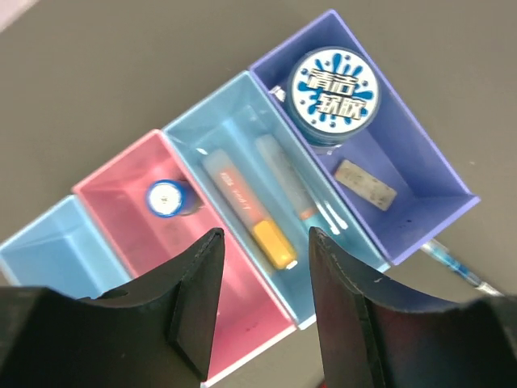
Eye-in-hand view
Prompt: Not the length, the width: how wide is the marker at pixel <218, 163>?
Response: 2.1 cm

Prompt: If I'm looking through this camera, how far away is the marker at pixel <218, 163>?
Response: 27.3 cm

Prompt: How long is the marker at pixel <218, 163>, as best you can tell?
Response: 11.9 cm

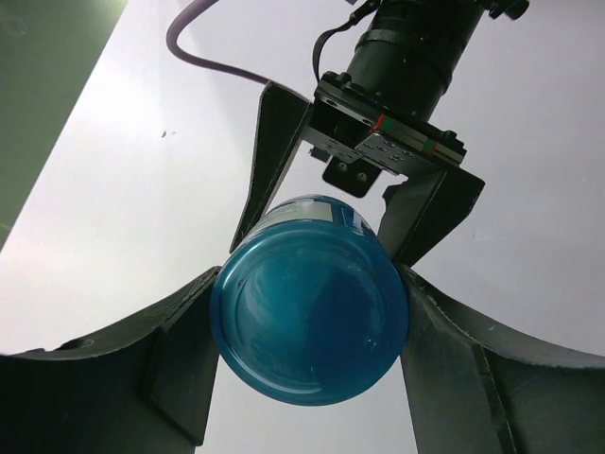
Prompt: Not the length, the width: how wide is the bottle?
Response: 6.4 cm

Prompt: If I'm looking through this camera, how far away is the bottle?
Response: 11.9 cm

